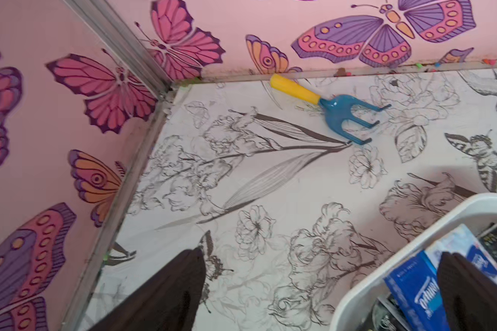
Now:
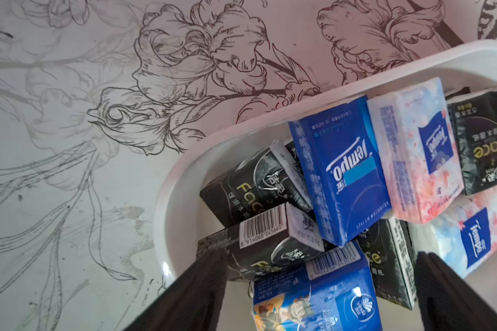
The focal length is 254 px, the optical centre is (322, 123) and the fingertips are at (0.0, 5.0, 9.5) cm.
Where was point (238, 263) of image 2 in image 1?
out of view
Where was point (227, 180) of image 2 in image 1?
out of view
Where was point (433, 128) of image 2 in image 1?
[472, 256]
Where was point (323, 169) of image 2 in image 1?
[413, 302]
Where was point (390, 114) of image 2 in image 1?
[440, 255]
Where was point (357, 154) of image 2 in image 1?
[431, 288]
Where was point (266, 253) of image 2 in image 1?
out of view
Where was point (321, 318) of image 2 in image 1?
out of view
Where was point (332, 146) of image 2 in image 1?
[413, 285]
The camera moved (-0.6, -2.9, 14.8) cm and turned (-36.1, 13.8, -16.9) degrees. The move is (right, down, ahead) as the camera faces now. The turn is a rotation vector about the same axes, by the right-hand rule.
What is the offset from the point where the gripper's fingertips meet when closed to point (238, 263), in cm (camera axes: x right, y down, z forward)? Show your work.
Match in image 1: out of view, so can't triangulate
Depth ≈ 13.8 cm
Right of the camera ≈ -4.5 cm
Down from the camera ≈ 7.2 cm
Offset = (right, down, depth) - fingertips = (-4.5, 7.2, 13.8) - (0.0, 5.0, 9.5) = (-4.5, 2.2, 4.3) cm
If I closed now, would that point be between the fingertips? no
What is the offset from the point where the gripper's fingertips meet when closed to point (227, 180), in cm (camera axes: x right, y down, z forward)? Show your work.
Match in image 1: out of view, so can't triangulate
Depth ≈ 15.8 cm
Right of the camera = (x - centre x) * depth / focal length = (227 - 322) * 15.8 / 254 = -5.9 cm
Down from the camera = (y - centre y) * depth / focal length = (180 - 123) * 15.8 / 254 = 3.5 cm
Offset = (right, down, depth) - fingertips = (-5.9, 3.5, 15.8) - (0.0, 5.0, 9.5) = (-5.9, -1.5, 6.3) cm
If I closed now, would that point be between the fingertips? no
